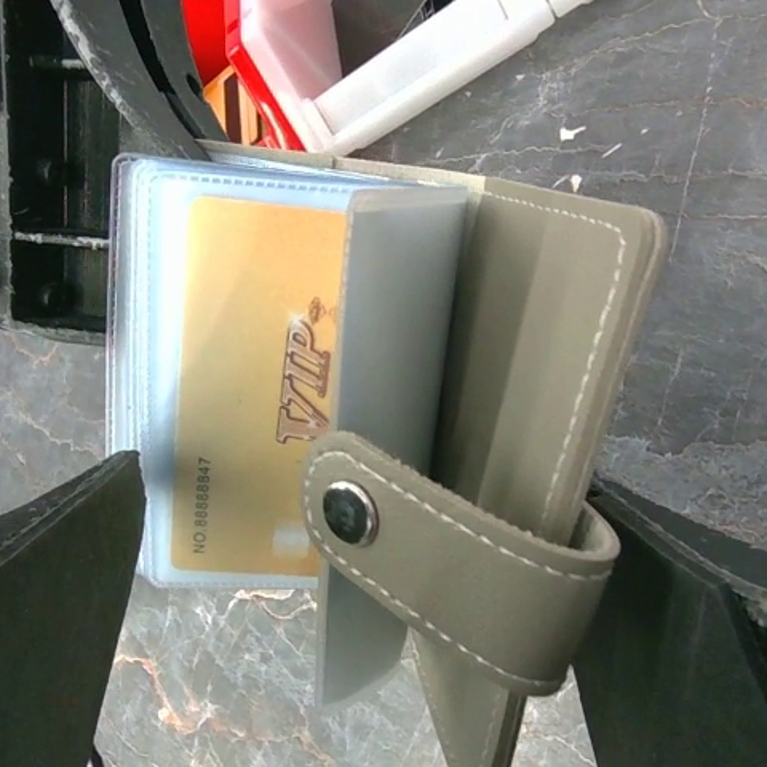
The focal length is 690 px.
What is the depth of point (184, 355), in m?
0.13
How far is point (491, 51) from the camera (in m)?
0.29
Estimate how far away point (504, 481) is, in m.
0.10
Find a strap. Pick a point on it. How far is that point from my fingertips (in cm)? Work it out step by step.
Where the fingertips would meet: at (339, 463), depth ≈ 15.0 cm
Strap: at (492, 590), depth ≈ 8.3 cm
Ahead = object depth − fingertip depth = 8.3 − 15.0 = -6.7 cm
Right of the fingertips ≈ 1.9 cm
Down from the fingertips ≈ 0.8 cm
Straight-line distance = √(ahead² + right² + down²) = √((-6.7)² + 1.9² + 0.8²) = 7.0 cm
